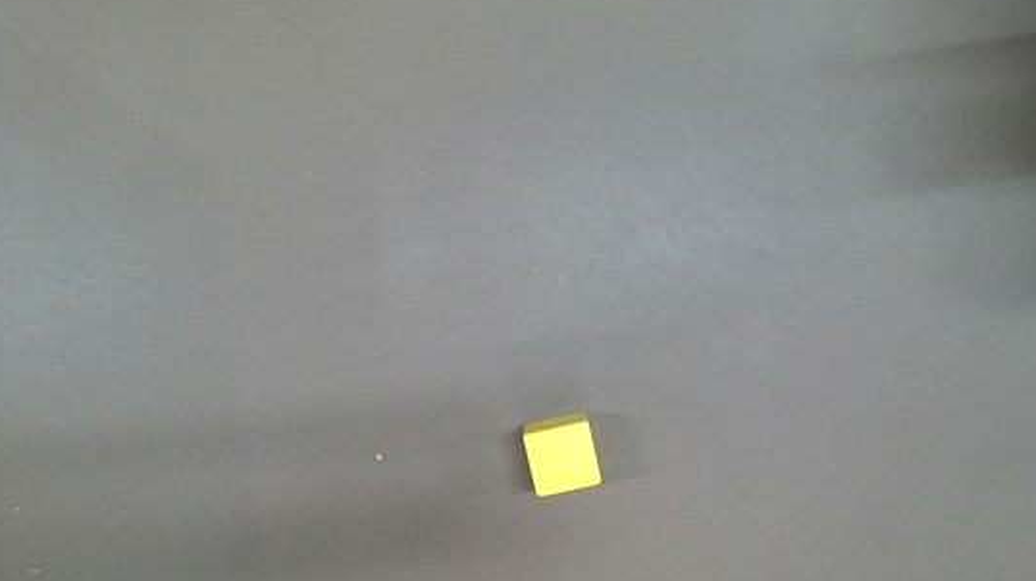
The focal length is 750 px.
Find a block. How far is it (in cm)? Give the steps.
Pixel: (563, 458)
Endpoints: (553, 418), (569, 492)
Apparent span = √((569 - 553)² + (492 - 418)²) = 76 px
Actual span ≈ 5.6 cm
Distance = focal length · actual span / apparent span = 750 · 5.6 / 76 = 55.3 cm
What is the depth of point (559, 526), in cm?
60.9
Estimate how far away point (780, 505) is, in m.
0.598
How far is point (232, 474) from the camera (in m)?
0.613
